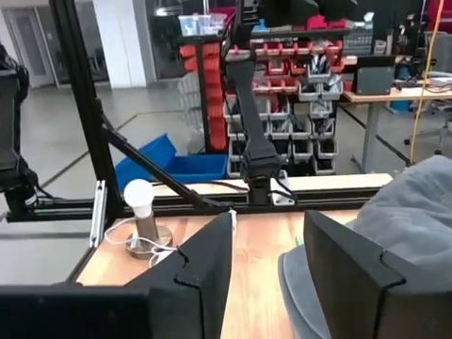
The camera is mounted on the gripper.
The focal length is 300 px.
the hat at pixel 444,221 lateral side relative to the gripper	Right
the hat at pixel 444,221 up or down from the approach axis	Down
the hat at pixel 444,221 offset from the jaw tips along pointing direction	13.8 centimetres
